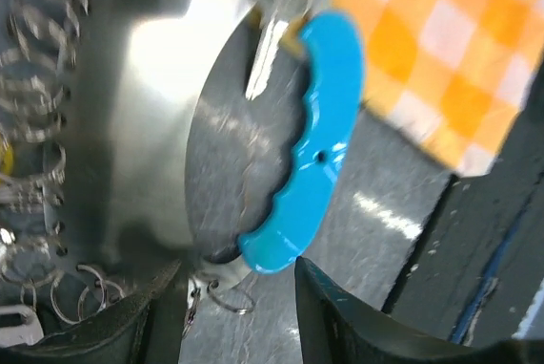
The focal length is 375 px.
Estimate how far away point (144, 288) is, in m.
0.11
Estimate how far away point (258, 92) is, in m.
0.16
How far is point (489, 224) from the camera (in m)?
0.23
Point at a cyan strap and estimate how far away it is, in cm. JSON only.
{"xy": [310, 150], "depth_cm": 16.8}
